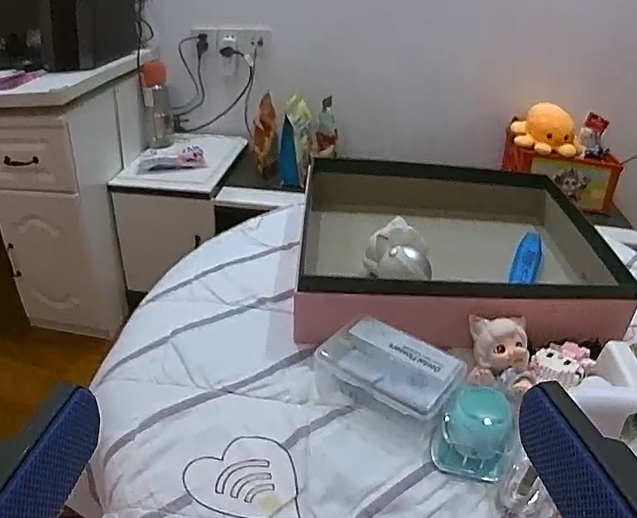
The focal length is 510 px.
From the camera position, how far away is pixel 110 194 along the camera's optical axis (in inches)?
50.79

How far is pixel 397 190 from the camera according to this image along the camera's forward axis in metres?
0.56

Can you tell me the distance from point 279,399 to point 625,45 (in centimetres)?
154.0

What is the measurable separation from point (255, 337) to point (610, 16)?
1480 millimetres

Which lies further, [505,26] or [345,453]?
[505,26]

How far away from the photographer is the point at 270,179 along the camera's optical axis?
4.559ft

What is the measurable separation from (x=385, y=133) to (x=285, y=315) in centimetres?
120.8

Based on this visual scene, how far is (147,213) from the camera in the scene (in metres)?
1.31

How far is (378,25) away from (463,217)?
1.00 m

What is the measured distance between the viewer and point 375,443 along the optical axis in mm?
301

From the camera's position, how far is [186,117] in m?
1.54

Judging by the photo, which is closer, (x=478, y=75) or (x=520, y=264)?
(x=520, y=264)

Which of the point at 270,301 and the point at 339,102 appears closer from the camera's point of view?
the point at 270,301

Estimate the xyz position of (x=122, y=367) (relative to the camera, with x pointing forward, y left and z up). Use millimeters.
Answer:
(343, 140, -79)

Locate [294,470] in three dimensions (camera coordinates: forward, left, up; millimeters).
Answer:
(280, 13, -124)

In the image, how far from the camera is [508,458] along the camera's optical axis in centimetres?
28.9

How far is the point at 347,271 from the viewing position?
0.46 meters

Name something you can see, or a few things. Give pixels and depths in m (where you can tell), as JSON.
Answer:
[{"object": "pink box", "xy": [461, 309], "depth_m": 0.365}, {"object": "teal tub", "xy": [475, 427], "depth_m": 0.289}, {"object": "white charger", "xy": [620, 381]}, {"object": "blue bar", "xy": [526, 259], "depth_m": 0.465}, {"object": "clear case", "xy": [388, 365]}, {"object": "white desk", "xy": [28, 92], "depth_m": 0.999}]
